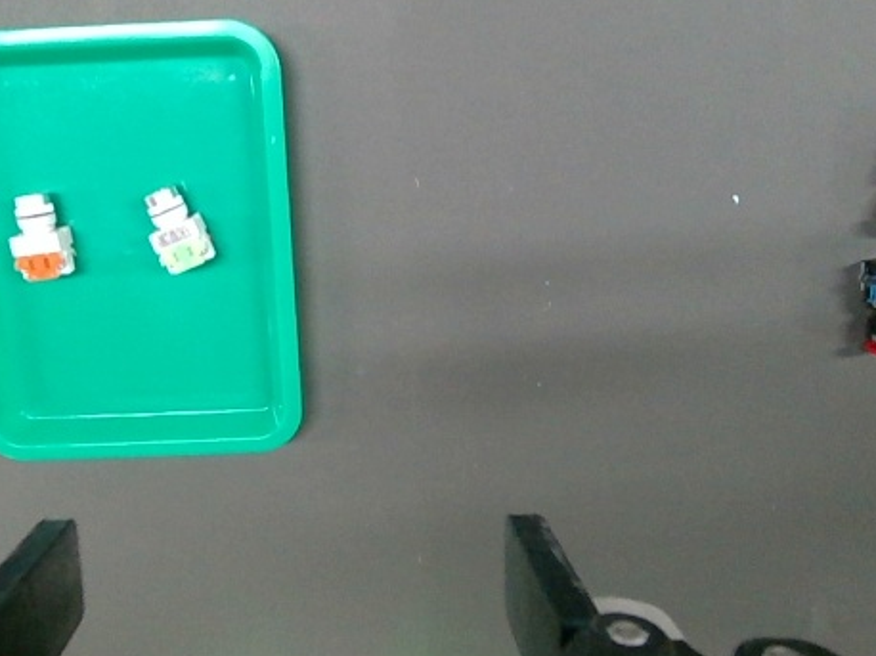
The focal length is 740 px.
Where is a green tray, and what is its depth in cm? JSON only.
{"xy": [121, 356], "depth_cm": 60.9}
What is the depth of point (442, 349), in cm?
60.8
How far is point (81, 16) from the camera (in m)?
0.538
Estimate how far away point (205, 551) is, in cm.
66.0
